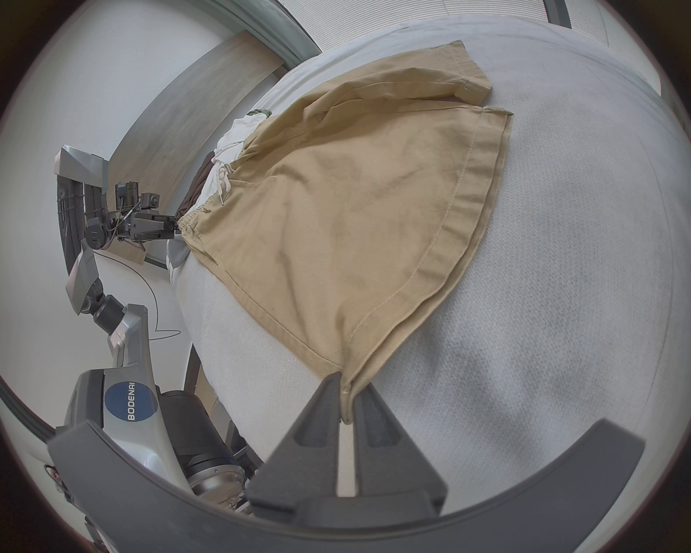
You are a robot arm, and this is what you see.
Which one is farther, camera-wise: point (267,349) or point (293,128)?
point (293,128)
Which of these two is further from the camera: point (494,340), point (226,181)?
point (226,181)
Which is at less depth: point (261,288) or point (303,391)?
point (303,391)
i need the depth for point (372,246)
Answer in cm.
12.1
